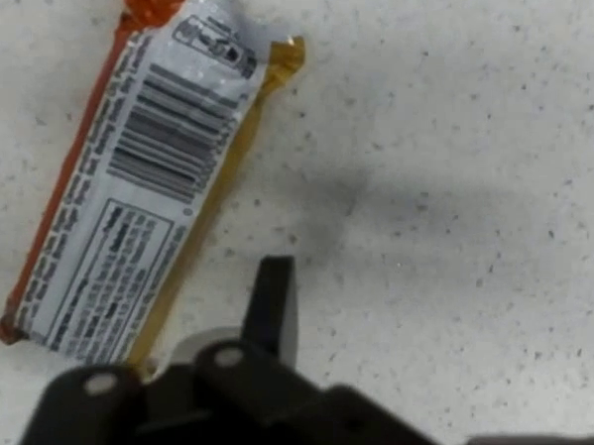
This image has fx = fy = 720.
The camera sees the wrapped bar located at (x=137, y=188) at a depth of 19.2 centimetres.
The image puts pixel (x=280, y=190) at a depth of 21.7 centimetres.
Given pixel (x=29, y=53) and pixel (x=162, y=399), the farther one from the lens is pixel (x=29, y=53).
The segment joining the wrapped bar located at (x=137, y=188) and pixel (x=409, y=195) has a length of 7.8 centimetres.
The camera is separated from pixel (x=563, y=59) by 19.6 centimetres.
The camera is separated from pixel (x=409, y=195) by 21.5 centimetres.
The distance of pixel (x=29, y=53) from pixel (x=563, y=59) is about 14.9 centimetres.
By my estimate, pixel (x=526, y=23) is 19.3 centimetres from the camera.
